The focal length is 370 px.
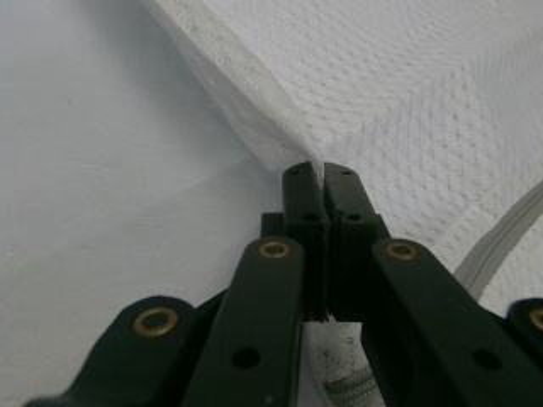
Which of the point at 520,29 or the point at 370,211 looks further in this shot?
the point at 520,29

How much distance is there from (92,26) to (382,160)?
128 mm

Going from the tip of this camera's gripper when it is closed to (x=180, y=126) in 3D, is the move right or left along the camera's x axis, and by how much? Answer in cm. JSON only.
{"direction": "left", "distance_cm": 4.5}

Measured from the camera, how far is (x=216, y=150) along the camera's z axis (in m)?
0.141

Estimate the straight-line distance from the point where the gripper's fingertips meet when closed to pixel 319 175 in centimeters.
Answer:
1.7

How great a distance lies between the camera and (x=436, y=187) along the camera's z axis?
16.5 cm

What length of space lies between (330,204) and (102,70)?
0.103 meters

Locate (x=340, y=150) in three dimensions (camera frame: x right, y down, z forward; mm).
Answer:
(30, -23, 157)

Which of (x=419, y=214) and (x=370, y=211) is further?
(x=419, y=214)

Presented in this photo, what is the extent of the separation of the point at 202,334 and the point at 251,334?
0.014 metres

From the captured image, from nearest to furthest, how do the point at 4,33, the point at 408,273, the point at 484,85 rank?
the point at 408,273
the point at 4,33
the point at 484,85

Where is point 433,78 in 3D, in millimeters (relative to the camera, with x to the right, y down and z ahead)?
(83, -63, 182)

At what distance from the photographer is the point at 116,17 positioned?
0.145 meters

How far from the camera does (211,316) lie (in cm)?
7.1

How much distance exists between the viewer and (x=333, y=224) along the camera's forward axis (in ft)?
0.290

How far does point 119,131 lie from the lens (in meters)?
0.139

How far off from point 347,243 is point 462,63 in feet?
0.529

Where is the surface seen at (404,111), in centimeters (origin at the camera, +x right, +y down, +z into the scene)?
(6.3, -4.4, 17.1)

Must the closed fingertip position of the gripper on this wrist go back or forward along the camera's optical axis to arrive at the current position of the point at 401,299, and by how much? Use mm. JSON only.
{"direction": "back", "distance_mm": 44}

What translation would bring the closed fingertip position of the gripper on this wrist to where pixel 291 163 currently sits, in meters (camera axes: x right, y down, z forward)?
(-0.003, -0.010, 0.031)

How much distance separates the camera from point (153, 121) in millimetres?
143

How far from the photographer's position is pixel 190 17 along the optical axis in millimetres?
133

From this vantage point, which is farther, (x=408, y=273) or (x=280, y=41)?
(x=280, y=41)

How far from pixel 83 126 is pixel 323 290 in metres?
0.104

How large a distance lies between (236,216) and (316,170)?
3.6 centimetres

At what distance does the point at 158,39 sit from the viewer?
14.0 centimetres

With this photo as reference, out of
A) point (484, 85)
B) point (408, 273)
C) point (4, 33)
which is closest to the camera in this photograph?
point (408, 273)
